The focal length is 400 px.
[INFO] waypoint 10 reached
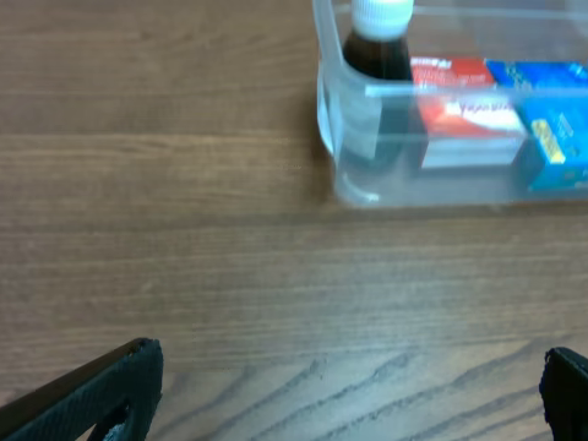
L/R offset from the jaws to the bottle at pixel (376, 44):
right by 0.014 m
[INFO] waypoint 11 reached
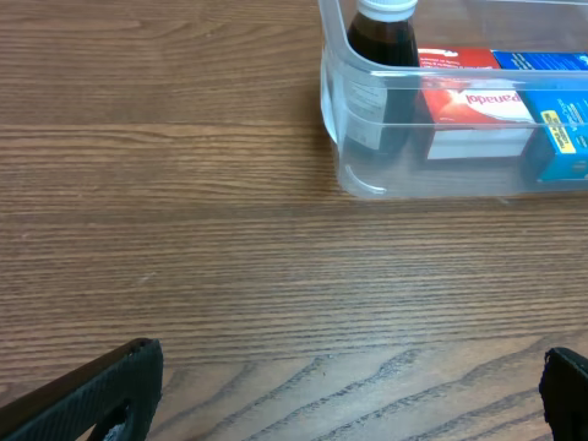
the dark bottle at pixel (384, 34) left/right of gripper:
right
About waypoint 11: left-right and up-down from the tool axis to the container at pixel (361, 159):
right by 0.007 m, up by 0.007 m
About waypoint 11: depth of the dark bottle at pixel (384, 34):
0.199 m
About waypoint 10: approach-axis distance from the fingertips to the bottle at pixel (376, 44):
0.152 m
